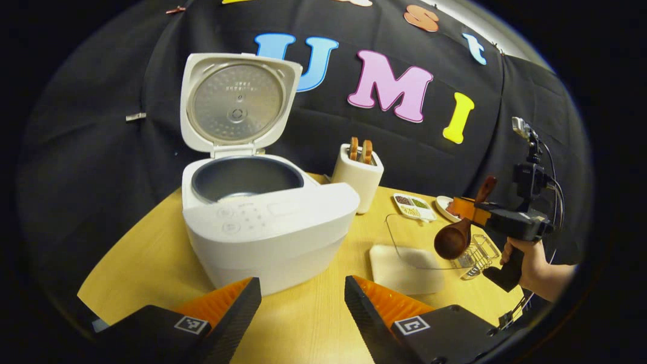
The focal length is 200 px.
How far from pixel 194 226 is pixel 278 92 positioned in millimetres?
352

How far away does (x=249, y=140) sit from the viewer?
0.41 meters

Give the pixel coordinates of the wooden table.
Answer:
[300,340]

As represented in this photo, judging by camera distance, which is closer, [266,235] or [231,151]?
[266,235]

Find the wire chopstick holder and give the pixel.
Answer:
(478, 252)

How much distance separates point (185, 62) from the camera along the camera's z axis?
1.686ft

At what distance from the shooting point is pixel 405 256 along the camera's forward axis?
0.40m

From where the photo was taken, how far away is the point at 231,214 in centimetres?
17.1

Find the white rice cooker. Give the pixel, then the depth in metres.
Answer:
(269, 225), 0.175 metres

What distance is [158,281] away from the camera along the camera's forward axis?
195mm

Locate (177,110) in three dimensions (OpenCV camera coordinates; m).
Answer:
(-0.613, -0.369, 0.606)

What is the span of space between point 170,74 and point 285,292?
3.234ft

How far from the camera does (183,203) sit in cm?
22.6

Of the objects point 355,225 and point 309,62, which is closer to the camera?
point 355,225

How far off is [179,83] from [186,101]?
0.56 metres

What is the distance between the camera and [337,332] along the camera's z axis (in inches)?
8.29

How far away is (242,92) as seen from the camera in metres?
0.33

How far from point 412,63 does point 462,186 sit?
2.412ft

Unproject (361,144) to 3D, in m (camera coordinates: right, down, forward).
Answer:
(0.155, -0.173, 0.764)

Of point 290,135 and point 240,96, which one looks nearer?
point 240,96
